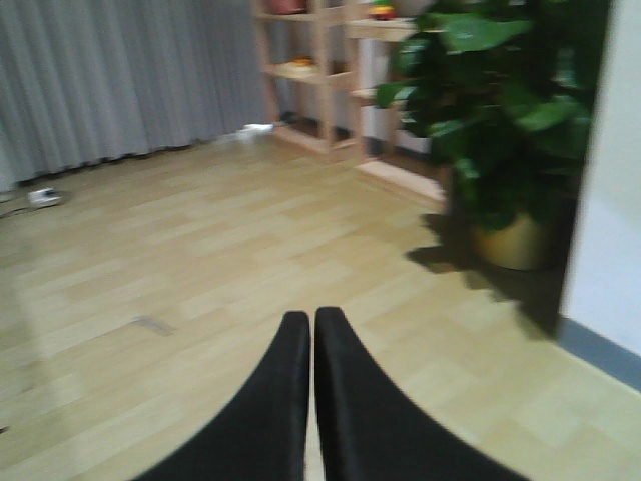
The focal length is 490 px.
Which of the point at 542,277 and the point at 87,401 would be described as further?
the point at 542,277

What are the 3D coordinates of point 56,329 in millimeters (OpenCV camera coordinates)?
(-781, 340, 1546)

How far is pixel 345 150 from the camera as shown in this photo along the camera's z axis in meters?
2.997

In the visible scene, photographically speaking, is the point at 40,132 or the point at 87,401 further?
the point at 40,132

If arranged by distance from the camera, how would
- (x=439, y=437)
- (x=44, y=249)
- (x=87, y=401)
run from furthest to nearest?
(x=44, y=249)
(x=87, y=401)
(x=439, y=437)

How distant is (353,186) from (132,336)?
1.488m

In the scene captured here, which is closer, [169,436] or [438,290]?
[169,436]

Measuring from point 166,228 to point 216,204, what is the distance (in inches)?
11.28

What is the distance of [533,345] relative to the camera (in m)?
1.493

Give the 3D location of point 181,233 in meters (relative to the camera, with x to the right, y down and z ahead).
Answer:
(-0.533, 0.062, 2.071)

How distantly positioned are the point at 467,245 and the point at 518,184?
0.491 metres

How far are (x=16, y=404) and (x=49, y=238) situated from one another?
91.5 cm

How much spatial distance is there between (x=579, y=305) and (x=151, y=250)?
1.491 meters

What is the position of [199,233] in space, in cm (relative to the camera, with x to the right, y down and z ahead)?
(-45.5, 6.2, 205.9)

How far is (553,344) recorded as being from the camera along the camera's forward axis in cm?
148.6

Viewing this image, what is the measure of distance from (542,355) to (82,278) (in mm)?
1548

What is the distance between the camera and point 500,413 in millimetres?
1275

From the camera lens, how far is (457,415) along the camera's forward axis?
1.281 metres

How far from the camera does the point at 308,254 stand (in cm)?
183.5

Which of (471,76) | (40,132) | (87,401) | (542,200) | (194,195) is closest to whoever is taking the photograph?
(87,401)

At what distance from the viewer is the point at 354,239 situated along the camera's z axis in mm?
1905

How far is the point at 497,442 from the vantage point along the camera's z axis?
119.9 centimetres

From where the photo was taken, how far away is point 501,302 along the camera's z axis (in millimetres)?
1689
